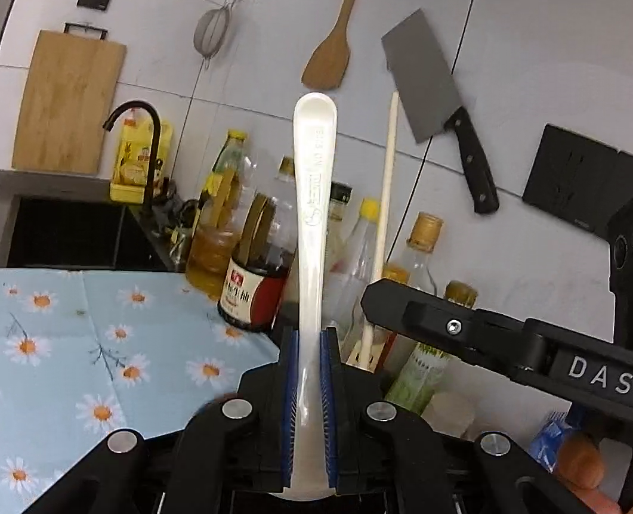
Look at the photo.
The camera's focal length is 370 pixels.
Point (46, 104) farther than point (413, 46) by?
~10.6 inches
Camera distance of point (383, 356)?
~15.6 inches
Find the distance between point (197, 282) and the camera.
~24.4 inches
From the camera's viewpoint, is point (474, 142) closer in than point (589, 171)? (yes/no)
no
